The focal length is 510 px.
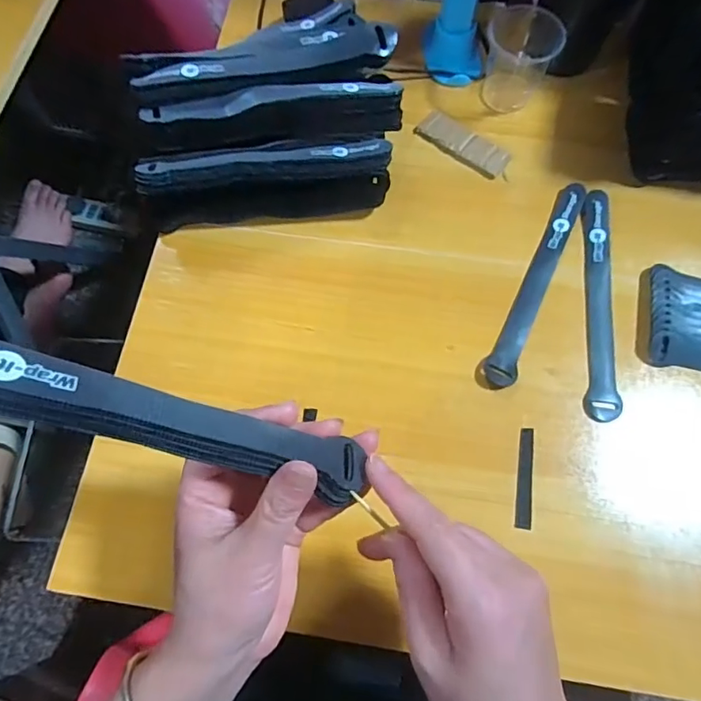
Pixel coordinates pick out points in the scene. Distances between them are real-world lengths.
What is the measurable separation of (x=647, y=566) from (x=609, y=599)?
0.117ft

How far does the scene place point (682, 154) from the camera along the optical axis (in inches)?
17.33

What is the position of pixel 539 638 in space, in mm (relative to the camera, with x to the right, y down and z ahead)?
(81, 124, 217)

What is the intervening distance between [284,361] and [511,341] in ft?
0.601

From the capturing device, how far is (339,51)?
16.52 inches

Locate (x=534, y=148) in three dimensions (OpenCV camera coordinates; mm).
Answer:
(178, -195, 488)

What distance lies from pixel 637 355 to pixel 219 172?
36.8cm

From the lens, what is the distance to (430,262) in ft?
1.440

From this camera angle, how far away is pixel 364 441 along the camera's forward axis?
260mm

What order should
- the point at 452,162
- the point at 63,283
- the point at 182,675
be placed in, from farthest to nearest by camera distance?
the point at 63,283 → the point at 452,162 → the point at 182,675

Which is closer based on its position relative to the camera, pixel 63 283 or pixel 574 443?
pixel 574 443

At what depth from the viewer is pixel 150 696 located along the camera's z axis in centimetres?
22.9

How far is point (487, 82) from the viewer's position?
1.711 ft

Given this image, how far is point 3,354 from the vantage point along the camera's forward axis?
187 millimetres

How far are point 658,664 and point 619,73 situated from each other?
54.1 centimetres

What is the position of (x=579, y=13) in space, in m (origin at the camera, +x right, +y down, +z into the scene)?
(0.223, -0.328, 0.491)

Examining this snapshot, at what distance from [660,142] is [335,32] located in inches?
11.76

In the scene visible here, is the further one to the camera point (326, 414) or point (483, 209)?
point (483, 209)

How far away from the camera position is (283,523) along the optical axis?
0.728 feet

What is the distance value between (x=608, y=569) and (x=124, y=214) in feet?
3.689

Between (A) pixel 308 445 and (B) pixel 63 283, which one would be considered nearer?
(A) pixel 308 445

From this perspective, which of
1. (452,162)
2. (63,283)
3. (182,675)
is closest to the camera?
(182,675)

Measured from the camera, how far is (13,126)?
99.9 cm
